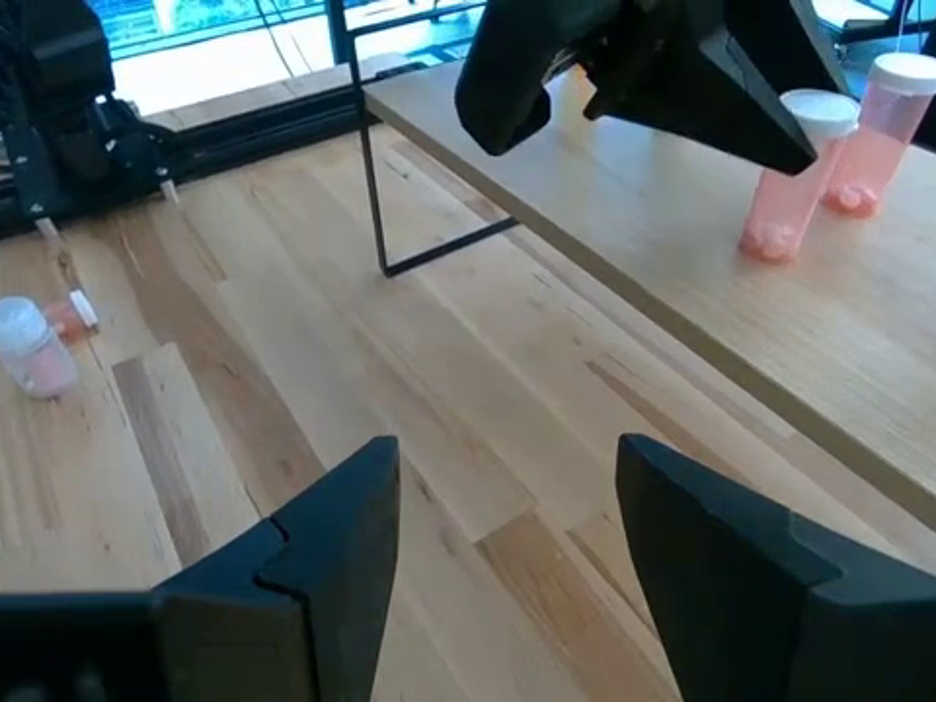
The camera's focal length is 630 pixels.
- From the end effector's own viewpoint, up or down to point at the cap at column 825, row 110?
- Up
- Measure the gap from the fingertips to the pink bottle at column 907, row 77. Answer in millimeters.
- 237 millimeters
- Which way should the end effector shift to line up with the cap at column 825, row 110, left or right?
- Right
- how far do I still have to push forward to be even with the cap at column 825, row 110
Answer in millimeters.
- 144 millimeters
